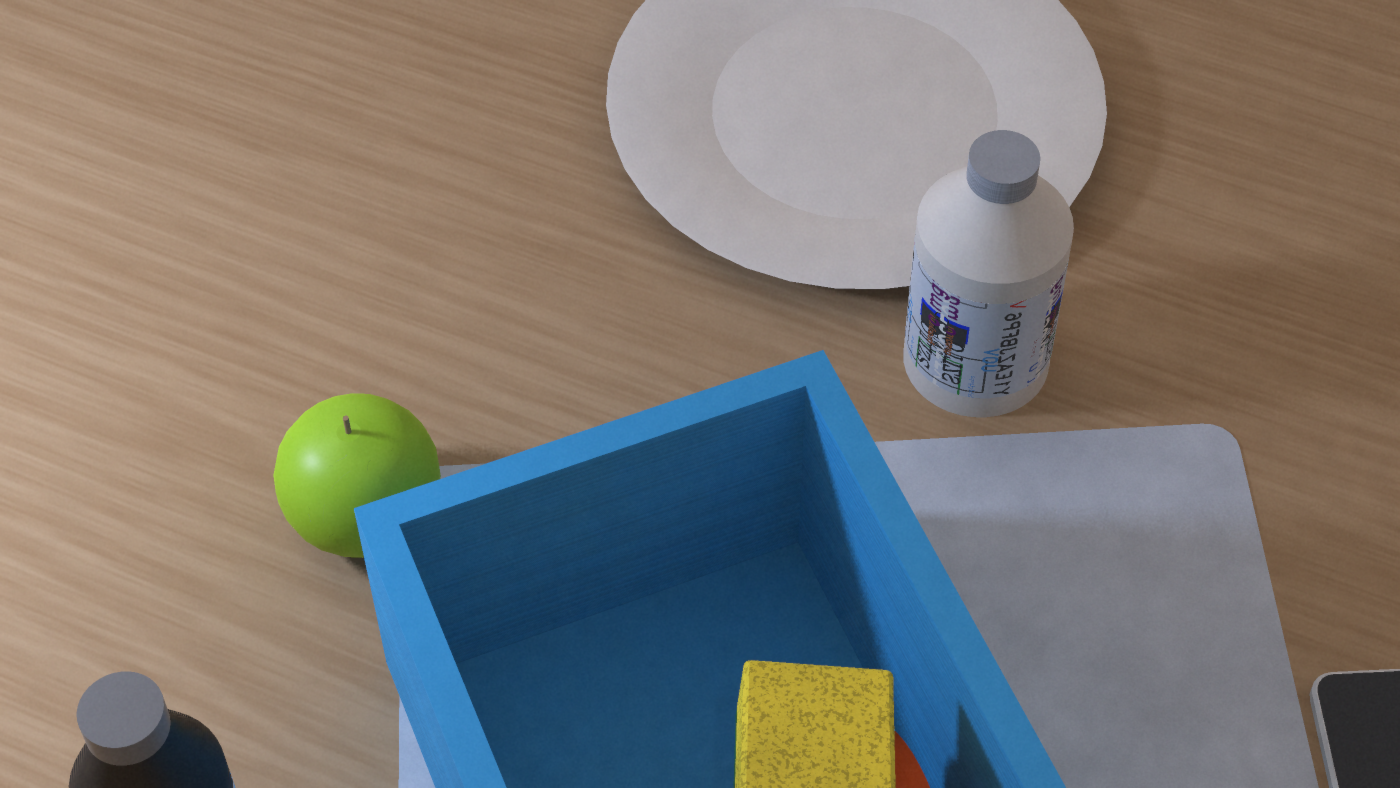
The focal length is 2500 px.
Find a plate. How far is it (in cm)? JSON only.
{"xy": [840, 119], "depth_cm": 124.8}
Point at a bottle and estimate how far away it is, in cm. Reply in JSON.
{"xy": [987, 280], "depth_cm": 106.7}
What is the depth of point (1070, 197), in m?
1.20
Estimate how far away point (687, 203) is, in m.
1.20
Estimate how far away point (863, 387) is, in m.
1.16
